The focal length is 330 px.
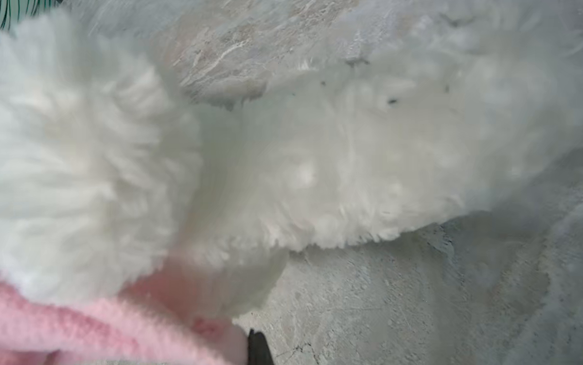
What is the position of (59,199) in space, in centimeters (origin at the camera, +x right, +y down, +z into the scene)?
(-4.3, 0.3, 5.6)

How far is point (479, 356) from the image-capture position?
0.175m

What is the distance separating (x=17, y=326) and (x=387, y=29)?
11.50 inches

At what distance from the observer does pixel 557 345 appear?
0.169m

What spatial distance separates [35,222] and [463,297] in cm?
19.4

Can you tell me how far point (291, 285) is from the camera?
0.713 ft

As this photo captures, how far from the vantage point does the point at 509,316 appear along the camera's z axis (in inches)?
7.01

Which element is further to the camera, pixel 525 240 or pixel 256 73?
pixel 256 73

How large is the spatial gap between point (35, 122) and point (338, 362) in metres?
0.187

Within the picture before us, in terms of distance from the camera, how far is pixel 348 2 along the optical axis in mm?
307

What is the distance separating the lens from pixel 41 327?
0.230 feet

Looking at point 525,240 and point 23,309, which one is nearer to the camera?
point 23,309

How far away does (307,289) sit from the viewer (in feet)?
0.699

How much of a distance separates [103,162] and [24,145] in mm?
15

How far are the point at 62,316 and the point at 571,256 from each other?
8.43 inches

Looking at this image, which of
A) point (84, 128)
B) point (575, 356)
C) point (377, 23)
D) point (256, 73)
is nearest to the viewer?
point (84, 128)

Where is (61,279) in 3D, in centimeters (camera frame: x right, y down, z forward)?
(-4.5, 1.8, 6.0)

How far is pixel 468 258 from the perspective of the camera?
0.193 meters

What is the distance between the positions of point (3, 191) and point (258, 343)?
0.063 meters

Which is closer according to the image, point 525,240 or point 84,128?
point 84,128

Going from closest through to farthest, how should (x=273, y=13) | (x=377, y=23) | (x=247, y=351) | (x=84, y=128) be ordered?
(x=84, y=128) < (x=247, y=351) < (x=377, y=23) < (x=273, y=13)

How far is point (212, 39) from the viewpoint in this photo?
362 mm

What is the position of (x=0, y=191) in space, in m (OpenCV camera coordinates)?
(-0.057, 0.002, 0.057)
